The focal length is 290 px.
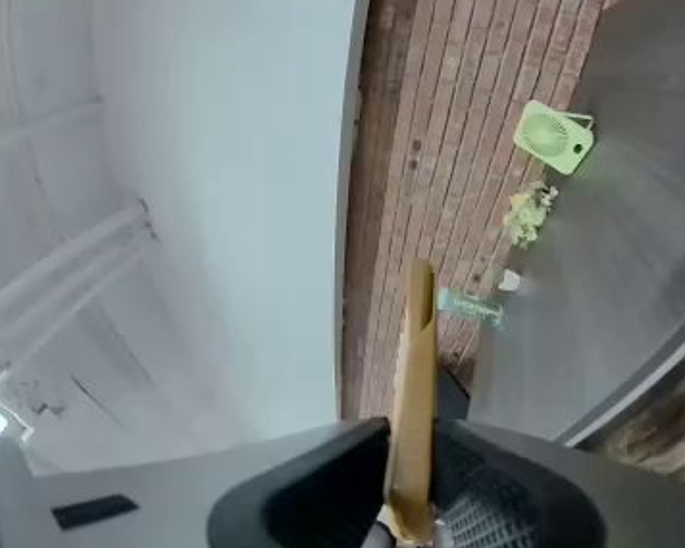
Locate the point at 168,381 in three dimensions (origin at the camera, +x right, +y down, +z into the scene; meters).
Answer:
(-1.804, 1.052, 2.787)

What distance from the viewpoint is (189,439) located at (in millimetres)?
3265

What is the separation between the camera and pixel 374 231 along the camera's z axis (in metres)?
1.245

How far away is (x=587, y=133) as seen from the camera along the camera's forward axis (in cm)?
41.8

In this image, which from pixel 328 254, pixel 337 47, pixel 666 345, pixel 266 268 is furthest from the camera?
pixel 266 268

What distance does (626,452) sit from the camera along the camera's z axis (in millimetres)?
722

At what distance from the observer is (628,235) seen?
0.256 m

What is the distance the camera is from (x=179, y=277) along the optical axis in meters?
2.042

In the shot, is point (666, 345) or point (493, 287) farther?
point (493, 287)

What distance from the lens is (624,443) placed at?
0.757m

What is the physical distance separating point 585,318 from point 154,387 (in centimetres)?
334.7

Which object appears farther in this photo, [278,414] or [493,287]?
[278,414]

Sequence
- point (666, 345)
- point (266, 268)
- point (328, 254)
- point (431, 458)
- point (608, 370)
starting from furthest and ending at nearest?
point (266, 268), point (328, 254), point (608, 370), point (666, 345), point (431, 458)

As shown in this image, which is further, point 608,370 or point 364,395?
point 364,395

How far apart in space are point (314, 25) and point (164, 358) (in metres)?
2.940

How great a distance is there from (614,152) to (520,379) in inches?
18.76

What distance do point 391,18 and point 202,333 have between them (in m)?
2.469

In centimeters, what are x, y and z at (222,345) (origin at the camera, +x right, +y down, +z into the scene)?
(-99.6, 56.7, 236.7)

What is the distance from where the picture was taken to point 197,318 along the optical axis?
89.85 inches

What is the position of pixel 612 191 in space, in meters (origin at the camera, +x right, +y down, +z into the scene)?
(0.408, -0.137, 0.317)

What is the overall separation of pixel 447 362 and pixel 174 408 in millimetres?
2990

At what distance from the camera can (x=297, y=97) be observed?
3.006 feet

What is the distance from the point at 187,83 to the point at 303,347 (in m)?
1.486
